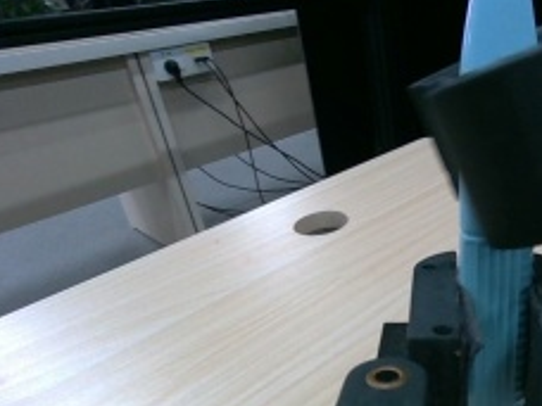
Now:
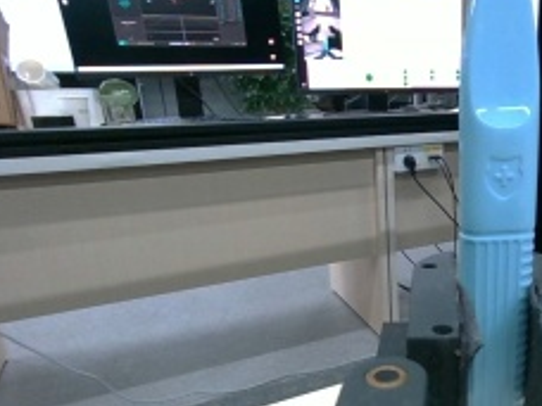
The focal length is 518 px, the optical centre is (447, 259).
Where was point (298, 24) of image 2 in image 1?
out of view
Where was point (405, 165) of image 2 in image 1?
[167, 72]
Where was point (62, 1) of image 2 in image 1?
out of view
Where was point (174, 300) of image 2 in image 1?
out of view
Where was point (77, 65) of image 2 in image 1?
out of view
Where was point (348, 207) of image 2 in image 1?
[111, 130]
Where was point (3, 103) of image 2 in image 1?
out of view
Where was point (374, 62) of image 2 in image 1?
out of view
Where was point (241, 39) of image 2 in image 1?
out of view
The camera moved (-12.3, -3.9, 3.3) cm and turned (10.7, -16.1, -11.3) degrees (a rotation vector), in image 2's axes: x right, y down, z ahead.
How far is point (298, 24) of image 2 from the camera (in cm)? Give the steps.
Same point in image 1: out of view, so can't triangulate
Depth ~ 171.3 cm
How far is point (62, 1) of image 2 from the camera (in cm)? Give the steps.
Same point in image 1: out of view, so can't triangulate
Depth ~ 155.1 cm
